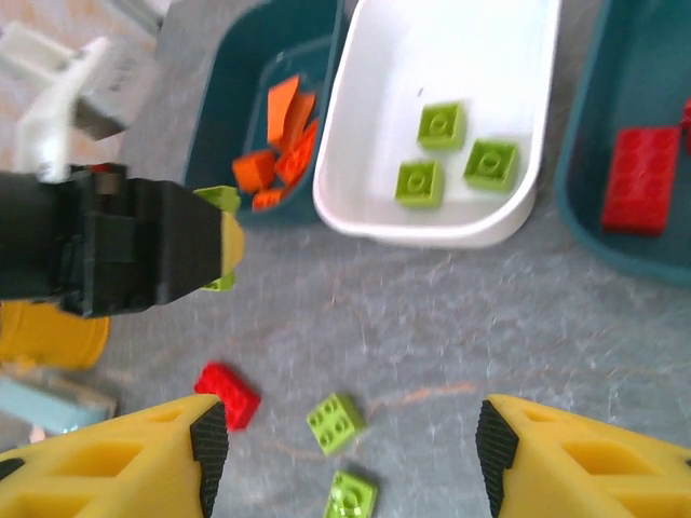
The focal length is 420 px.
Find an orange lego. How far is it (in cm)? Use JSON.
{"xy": [253, 169], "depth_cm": 42.7}
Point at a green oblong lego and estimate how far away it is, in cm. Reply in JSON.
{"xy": [335, 421], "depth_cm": 30.7}
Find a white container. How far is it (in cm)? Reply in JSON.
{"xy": [414, 53], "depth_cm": 39.4}
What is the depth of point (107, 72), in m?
0.191
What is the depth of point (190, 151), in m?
0.425
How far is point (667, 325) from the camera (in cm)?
24.4
